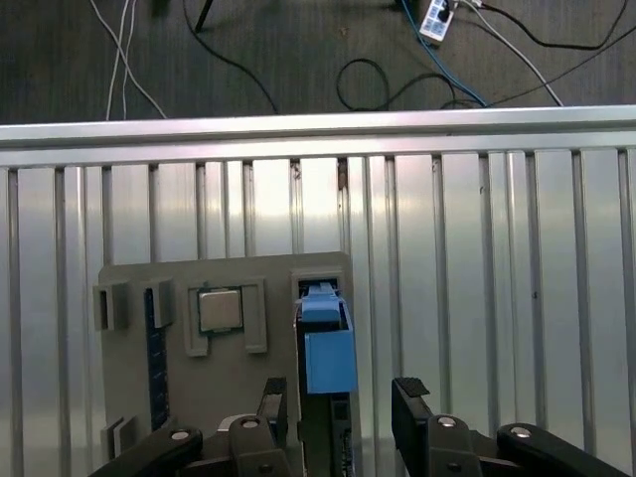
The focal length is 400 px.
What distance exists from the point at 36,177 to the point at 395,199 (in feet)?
1.004

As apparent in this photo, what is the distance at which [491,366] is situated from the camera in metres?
0.330

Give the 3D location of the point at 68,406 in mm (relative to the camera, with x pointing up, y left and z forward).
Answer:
(-139, 209, 330)

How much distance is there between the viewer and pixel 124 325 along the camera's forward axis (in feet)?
1.029

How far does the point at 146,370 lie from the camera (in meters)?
0.319

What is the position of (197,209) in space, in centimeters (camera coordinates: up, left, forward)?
(2.9, 10.0, 33.4)

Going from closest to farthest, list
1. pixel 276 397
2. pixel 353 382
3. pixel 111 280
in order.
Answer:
pixel 276 397
pixel 353 382
pixel 111 280

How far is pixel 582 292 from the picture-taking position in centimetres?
33.3

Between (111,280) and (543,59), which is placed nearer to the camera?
(111,280)

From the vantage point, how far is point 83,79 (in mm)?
1190

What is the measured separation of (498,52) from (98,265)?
4.236 ft

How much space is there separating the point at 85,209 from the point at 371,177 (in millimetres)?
243

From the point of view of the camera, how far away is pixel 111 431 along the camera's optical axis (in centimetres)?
30.1

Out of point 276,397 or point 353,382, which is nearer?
point 276,397

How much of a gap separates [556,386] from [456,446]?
294mm

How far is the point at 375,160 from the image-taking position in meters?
0.333

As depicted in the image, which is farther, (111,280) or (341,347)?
(111,280)

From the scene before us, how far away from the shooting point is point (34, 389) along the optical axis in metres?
0.327

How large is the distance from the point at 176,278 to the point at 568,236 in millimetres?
331

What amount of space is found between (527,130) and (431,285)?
0.158 metres

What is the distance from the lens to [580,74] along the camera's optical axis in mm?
1205

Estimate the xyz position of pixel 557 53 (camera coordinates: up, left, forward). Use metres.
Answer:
(0.587, -0.750, 1.206)

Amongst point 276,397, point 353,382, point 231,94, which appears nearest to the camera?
point 276,397
